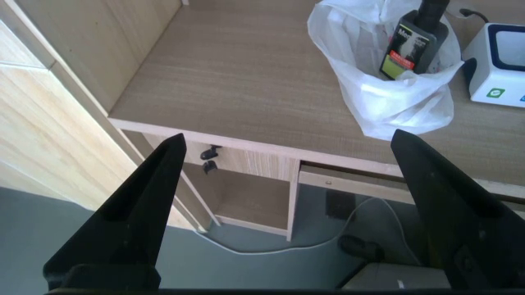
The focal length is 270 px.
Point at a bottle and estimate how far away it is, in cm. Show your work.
Position in the image: (422, 32)
Edge pixels: (396, 27), (438, 48)
Size in pixels = √((438 - 396)² + (48 - 27)²) = 47 px
Actual size ≈ 6.3 cm
Depth = focal length × actual size / size in pixels = 270 × 6.3 / 47 = 36.2 cm
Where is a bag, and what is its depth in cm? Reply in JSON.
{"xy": [405, 103], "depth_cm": 32.2}
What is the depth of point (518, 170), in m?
0.346
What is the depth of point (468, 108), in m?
0.401
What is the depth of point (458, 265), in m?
0.086
